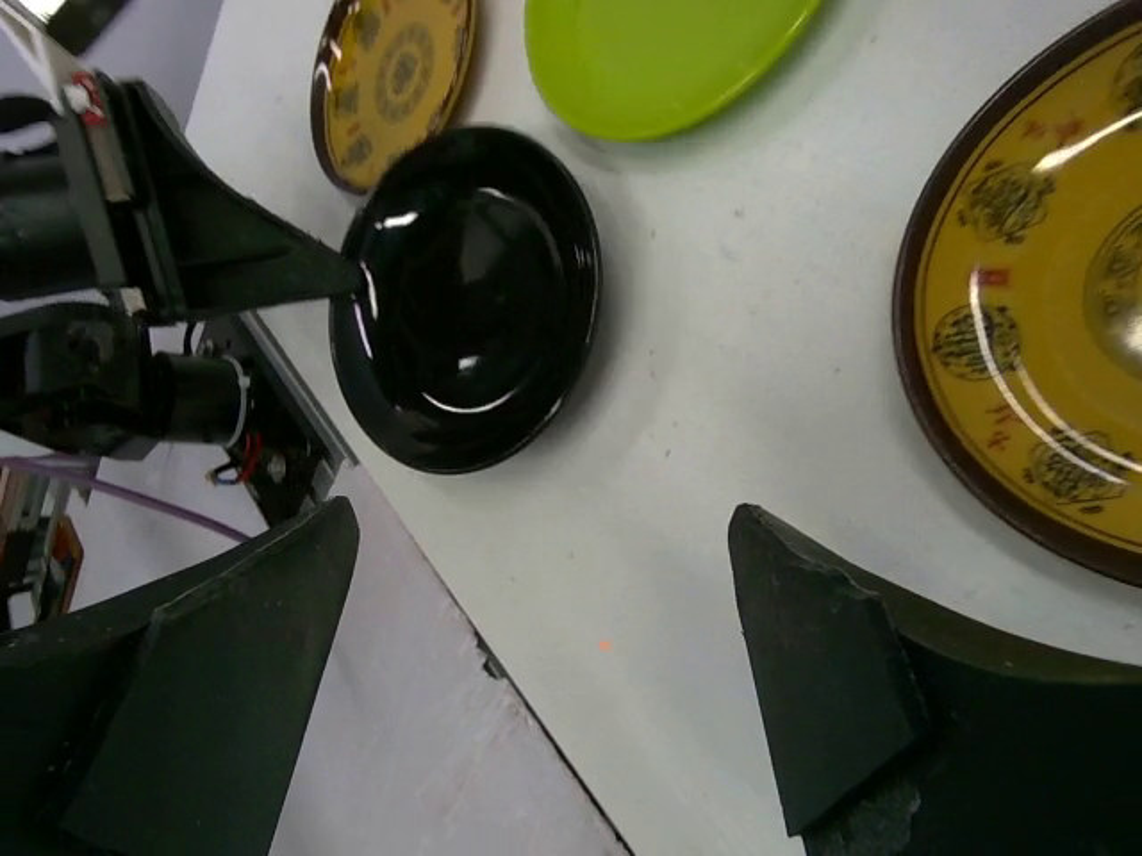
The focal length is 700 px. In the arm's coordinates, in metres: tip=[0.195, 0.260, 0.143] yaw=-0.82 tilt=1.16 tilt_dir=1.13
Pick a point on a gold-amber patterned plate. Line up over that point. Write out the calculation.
Gold-amber patterned plate: pixel (1017, 321)
Where the gripper would land: (786, 523)
Gap right in the picture ≈ 0.074 m
Gap up in the picture ≈ 0.057 m
Picture right, in the arm's axes = (cos(yaw), sin(yaw)) = (cos(-0.82), sin(-0.82)) = (0.682, -0.731)
Picture up, in the arm's axes = (-sin(yaw), cos(yaw)) = (0.731, 0.682)
Move = gap right × picture right + gap up × picture up = 0.074 × (0.682, -0.731) + 0.057 × (0.731, 0.682) = (0.092, -0.015) m
Goal = tip + move = (0.195, 0.260) + (0.092, -0.015) = (0.287, 0.245) m
Length of the move = √(0.092² + (-0.015)²) = 0.093 m
Lined up before moving (within 0.02 m)? 0.093 ≥ 0.02, so no
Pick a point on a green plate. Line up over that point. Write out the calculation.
Green plate: pixel (628, 70)
Where the gripper would land: (786, 523)
Gap right in the picture ≈ -0.054 m
Gap up in the picture ≈ 0.186 m
Picture right, in the arm's axes = (cos(yaw), sin(yaw)) = (cos(-0.82), sin(-0.82)) = (0.682, -0.731)
Picture up, in the arm's axes = (-sin(yaw), cos(yaw)) = (0.731, 0.682)
Move = gap right × picture right + gap up × picture up = -0.054 × (0.682, -0.731) + 0.186 × (0.731, 0.682) = (0.099, 0.166) m
Goal = tip + move = (0.195, 0.260) + (0.099, 0.166) = (0.294, 0.426) m
Length of the move = √(0.099² + 0.166²) = 0.193 m
Lined up before moving (within 0.02 m)? 0.193 ≥ 0.02, so no
